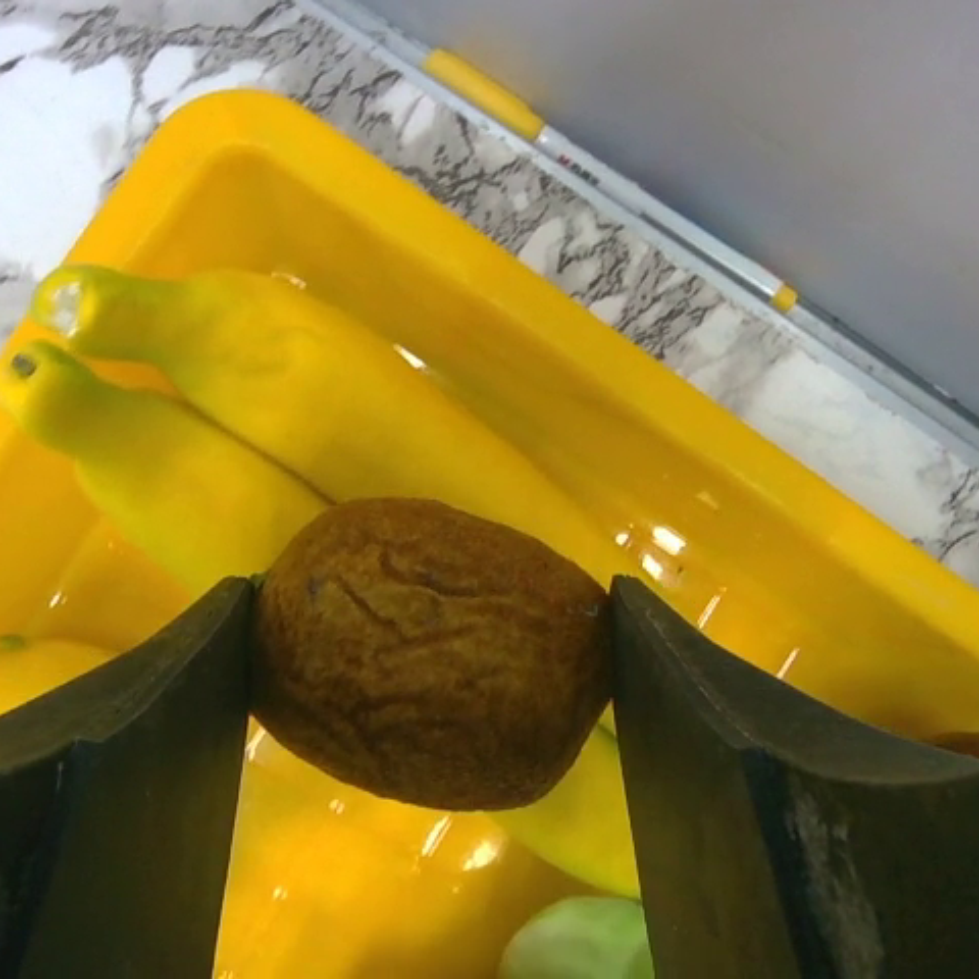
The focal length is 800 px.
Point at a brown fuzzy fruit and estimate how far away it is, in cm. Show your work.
Location: (433, 651)
Opposite edges: (381, 794), (479, 519)
Apparent size = sqrt((479 - 381)^2 + (794 - 519)^2) = 292 px
Actual size ≈ 4.3 cm
Distance = focal length * actual size / apparent size = 800 * 4.3 / 292 = 11.8 cm
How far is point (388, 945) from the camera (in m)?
0.202
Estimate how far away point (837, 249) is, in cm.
22.9
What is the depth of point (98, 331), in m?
0.129
